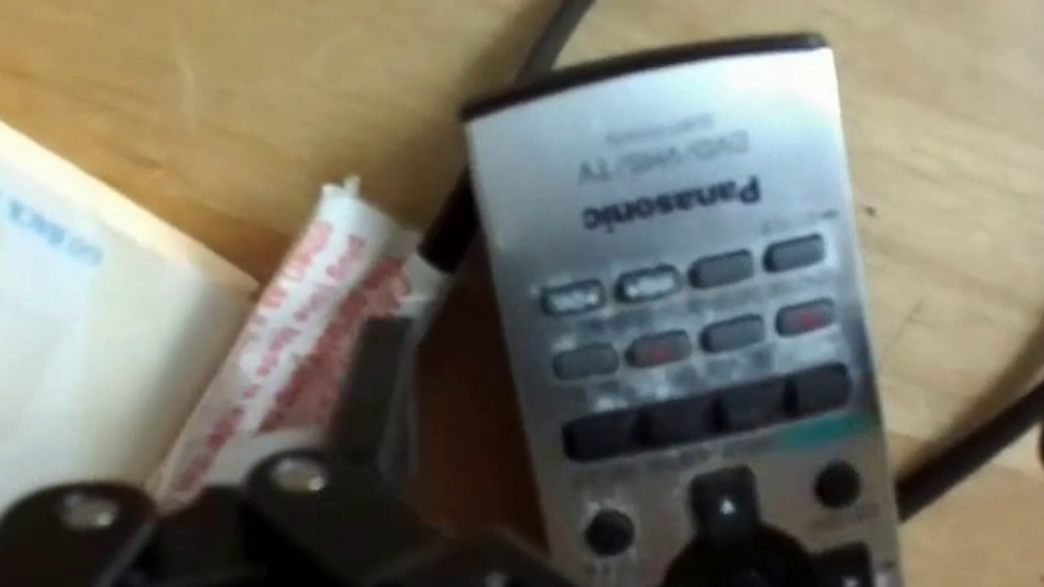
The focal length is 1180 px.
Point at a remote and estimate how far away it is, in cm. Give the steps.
Location: (698, 310)
Edge pixels: (510, 369), (866, 321)
Size in pixels = √((866 - 510)² + (369 - 321)²) = 359 px
Actual size ≈ 4.9 cm
Depth = focal length · actual size / size in pixels = 1180 · 4.9 / 359 = 16.1 cm
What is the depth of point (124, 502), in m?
0.108
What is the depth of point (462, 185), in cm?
17.1
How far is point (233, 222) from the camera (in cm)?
18.0
